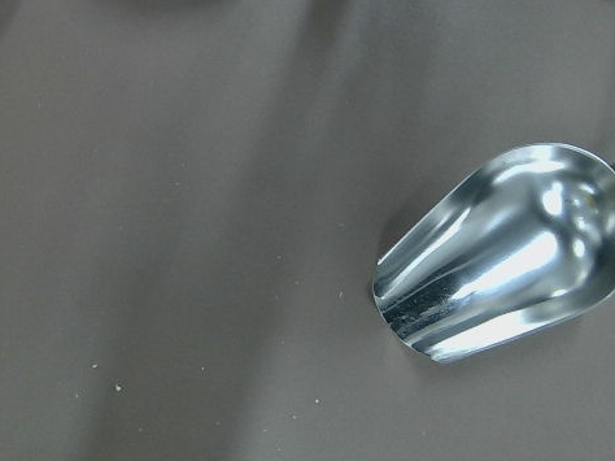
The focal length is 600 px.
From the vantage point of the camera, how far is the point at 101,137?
0.370 metres

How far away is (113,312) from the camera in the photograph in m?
0.361

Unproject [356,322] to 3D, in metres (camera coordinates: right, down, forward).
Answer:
(0.029, 0.055, 0.364)

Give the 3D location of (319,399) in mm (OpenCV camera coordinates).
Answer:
(7, 99, 360)

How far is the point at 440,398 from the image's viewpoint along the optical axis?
0.362 metres

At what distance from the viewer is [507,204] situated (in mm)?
350

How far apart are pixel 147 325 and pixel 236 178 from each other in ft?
0.341

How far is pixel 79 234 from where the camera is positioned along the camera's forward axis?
0.365 metres

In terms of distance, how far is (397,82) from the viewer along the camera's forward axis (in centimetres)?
37.8

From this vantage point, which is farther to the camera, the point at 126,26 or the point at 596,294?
the point at 126,26

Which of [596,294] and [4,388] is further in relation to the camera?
[4,388]

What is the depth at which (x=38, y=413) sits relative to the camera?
13.98 inches

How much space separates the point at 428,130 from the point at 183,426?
233 millimetres

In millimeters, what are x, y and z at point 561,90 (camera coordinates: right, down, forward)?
(160, -89, 380)

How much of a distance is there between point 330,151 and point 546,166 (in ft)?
0.411

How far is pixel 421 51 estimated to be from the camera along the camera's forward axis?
380mm

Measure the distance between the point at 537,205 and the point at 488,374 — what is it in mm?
103

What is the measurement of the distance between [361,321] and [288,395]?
6.1 centimetres

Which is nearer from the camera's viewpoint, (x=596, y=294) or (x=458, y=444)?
(x=596, y=294)

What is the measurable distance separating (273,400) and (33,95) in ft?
0.792

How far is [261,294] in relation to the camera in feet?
1.196
